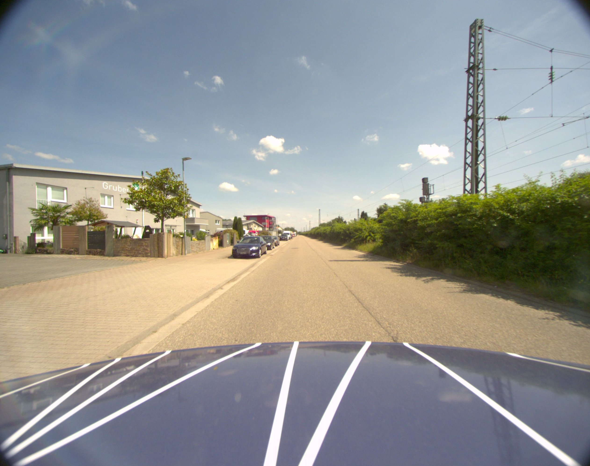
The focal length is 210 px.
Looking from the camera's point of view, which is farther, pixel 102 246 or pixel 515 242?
pixel 102 246

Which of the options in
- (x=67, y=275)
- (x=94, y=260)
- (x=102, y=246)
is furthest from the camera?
(x=102, y=246)

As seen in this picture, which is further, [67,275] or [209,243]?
[209,243]

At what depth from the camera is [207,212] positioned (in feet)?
188

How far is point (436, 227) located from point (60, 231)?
2149 centimetres

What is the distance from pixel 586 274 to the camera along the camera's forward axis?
161 inches

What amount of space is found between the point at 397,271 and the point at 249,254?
27.7ft

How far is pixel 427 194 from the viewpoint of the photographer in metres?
22.9

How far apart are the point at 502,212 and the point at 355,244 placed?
1252cm

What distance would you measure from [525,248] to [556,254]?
1557 mm

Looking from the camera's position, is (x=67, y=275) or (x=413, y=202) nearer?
(x=67, y=275)

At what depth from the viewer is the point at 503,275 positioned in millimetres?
5428

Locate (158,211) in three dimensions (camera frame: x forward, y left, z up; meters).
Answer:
(13.10, 8.33, 1.33)

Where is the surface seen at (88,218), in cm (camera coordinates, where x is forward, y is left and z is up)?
(1478, 1418, 101)

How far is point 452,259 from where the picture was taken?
24.5ft

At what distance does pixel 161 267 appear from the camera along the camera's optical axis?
33.2ft

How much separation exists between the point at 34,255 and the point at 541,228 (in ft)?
82.0

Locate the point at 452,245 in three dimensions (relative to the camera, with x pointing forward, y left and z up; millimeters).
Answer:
(7516, -5573, -459)

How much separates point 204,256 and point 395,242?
12.5 meters

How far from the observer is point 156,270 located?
9.42 m

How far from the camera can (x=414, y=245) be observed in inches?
417

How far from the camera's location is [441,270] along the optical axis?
24.7 ft

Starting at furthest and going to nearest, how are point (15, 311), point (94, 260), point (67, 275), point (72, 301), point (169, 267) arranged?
point (94, 260) → point (169, 267) → point (67, 275) → point (72, 301) → point (15, 311)
